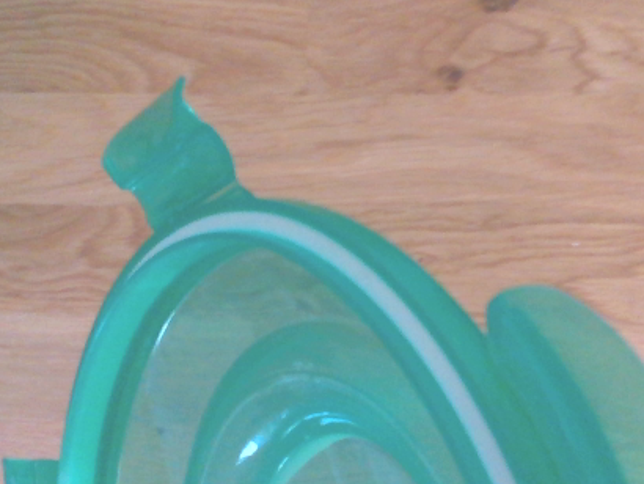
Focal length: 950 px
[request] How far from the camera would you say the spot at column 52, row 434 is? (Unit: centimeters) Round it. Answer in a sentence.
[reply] The spot at column 52, row 434 is at a depth of 46 centimeters.
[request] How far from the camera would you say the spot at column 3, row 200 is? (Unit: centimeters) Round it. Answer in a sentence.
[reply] The spot at column 3, row 200 is at a depth of 46 centimeters.
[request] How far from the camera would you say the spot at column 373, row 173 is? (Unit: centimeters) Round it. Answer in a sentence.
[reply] The spot at column 373, row 173 is at a depth of 43 centimeters.
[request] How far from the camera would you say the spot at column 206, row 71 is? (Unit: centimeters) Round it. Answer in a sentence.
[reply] The spot at column 206, row 71 is at a depth of 44 centimeters.
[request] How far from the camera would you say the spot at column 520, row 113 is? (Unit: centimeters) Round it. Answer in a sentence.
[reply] The spot at column 520, row 113 is at a depth of 42 centimeters.
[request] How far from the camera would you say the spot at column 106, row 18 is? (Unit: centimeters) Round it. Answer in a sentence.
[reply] The spot at column 106, row 18 is at a depth of 44 centimeters.
